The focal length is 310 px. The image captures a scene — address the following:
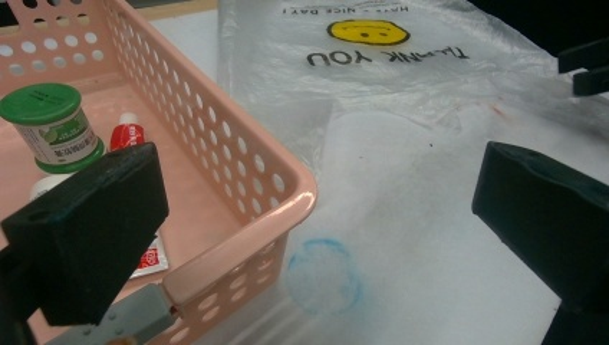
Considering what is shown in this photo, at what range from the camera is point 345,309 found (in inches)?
6.91

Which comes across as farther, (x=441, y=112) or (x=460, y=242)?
(x=441, y=112)

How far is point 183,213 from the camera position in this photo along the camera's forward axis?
0.20 metres

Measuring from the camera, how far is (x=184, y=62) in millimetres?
178

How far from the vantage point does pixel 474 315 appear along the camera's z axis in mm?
181

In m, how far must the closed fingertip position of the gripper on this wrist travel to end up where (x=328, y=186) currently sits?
0.13

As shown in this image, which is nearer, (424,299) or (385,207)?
(424,299)

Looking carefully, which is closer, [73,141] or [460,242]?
[73,141]

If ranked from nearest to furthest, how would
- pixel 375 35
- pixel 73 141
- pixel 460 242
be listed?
pixel 73 141 < pixel 460 242 < pixel 375 35

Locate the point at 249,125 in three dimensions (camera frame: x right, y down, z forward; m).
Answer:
(-0.026, -0.022, 0.146)

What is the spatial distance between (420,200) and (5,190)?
0.929 feet

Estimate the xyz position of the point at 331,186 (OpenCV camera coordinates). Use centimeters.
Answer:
(2.0, 1.0, 23.7)

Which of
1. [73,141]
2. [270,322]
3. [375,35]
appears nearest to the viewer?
[270,322]

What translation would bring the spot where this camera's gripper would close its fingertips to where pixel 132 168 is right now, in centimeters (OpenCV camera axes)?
(-4.4, 0.4, -3.7)

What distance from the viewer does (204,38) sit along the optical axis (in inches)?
14.89

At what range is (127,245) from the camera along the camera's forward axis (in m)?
0.07

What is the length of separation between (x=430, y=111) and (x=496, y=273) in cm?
17.5

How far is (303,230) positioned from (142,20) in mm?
178

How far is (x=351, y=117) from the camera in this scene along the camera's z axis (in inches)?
11.79

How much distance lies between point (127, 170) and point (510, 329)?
212 mm

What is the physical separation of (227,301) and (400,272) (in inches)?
4.21

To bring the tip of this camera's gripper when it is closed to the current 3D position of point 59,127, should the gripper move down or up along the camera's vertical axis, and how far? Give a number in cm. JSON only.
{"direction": "up", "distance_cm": 2.2}

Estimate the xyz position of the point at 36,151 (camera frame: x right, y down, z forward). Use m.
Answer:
(-0.163, -0.013, 0.187)

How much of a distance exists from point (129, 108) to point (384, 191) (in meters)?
0.23

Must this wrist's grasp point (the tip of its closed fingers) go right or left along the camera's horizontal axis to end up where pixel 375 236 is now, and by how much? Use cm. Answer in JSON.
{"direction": "right", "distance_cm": 4.3}

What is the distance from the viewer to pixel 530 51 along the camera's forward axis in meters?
0.46

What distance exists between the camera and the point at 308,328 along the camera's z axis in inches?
6.56
